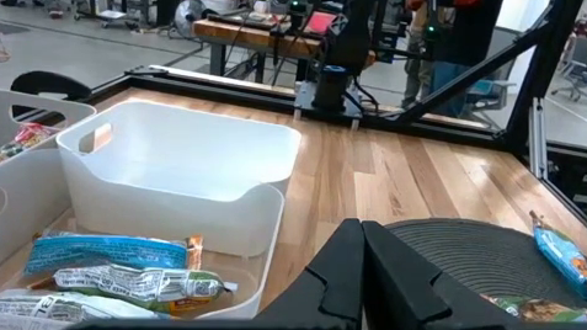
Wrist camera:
When you look at this picture and think about how far things are from the camera, which would you say is nearer, point [572, 65] or point [400, 116]?

point [400, 116]

When you look at this picture and think about how far things are from the camera, which would you say is nearer, point [102, 296] or point [59, 140]?

point [102, 296]

When you look at this picture and think about how far things are from the camera, which would you say is nearer, point [147, 264] or point [260, 250]?

point [147, 264]

